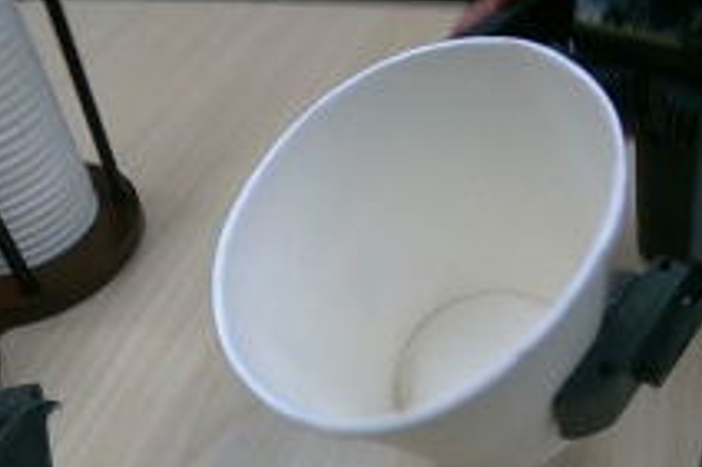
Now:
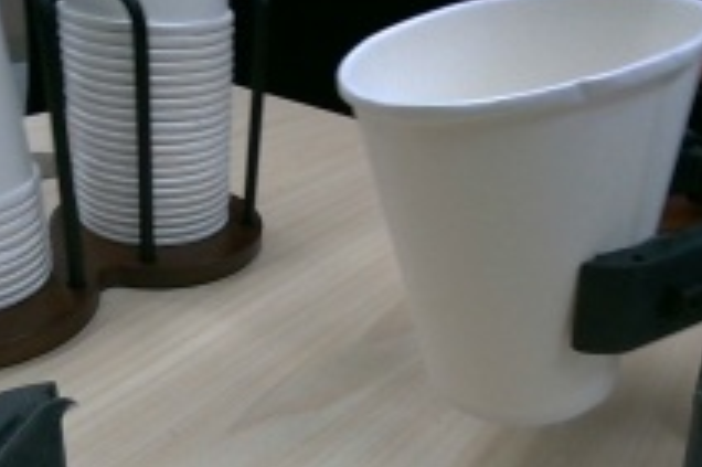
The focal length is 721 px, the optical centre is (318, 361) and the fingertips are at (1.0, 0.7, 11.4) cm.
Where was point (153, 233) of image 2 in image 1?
[24, 257]
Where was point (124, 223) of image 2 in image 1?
out of view
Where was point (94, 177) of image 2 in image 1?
out of view
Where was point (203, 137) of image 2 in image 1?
[32, 139]
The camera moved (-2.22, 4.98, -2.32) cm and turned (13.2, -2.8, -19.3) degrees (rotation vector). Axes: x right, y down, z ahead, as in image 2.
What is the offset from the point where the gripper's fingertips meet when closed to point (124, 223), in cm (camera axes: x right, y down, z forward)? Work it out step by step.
Same point in image 1: out of view, so can't triangulate
Estimated depth ≈ 33.5 cm
Right of the camera = (x - centre x) · depth / focal length = (124 - 318) · 33.5 / 721 = -9.0 cm
Down from the camera = (y - centre y) · depth / focal length = (223 - 361) · 33.5 / 721 = -6.4 cm
From the fingertips = (right, down, depth) - fingertips = (-9.0, -6.4, 33.5) - (1.0, 0.7, 11.4) = (-10.0, -7.1, 22.1) cm
Between the fingers? no
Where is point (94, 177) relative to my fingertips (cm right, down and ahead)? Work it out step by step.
Same point in image 1: out of view, so can't triangulate
Estimated depth ≈ 32.8 cm
Right of the camera = (x - centre x) · depth / focal length = (94 - 318) · 32.8 / 721 = -10.2 cm
Down from the camera = (y - centre y) · depth / focal length = (177 - 361) · 32.8 / 721 = -8.4 cm
From the fingertips = (right, down, depth) - fingertips = (-10.2, -8.4, 32.8) - (1.0, 0.7, 11.4) = (-11.2, -9.1, 21.4) cm
Between the fingers? no
